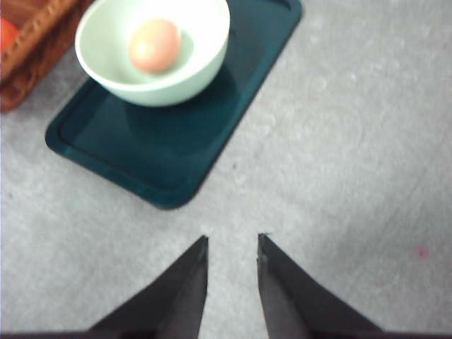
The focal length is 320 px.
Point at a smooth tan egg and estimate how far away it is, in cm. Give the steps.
Pixel: (154, 47)
Opposite edges: (143, 70), (168, 20)
Size in the image = sqrt((168 - 143)^2 + (70 - 20)^2) = 56 px
True size ≈ 5.2 cm
Distance = focal length * true size / size in the image = 320 * 5.2 / 56 = 29.7 cm
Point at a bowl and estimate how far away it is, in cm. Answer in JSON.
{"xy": [109, 24], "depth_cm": 29.6}
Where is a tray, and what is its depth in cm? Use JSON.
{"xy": [157, 152], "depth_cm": 29.0}
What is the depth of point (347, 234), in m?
0.249
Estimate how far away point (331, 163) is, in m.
0.274
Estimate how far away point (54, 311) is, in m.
0.246
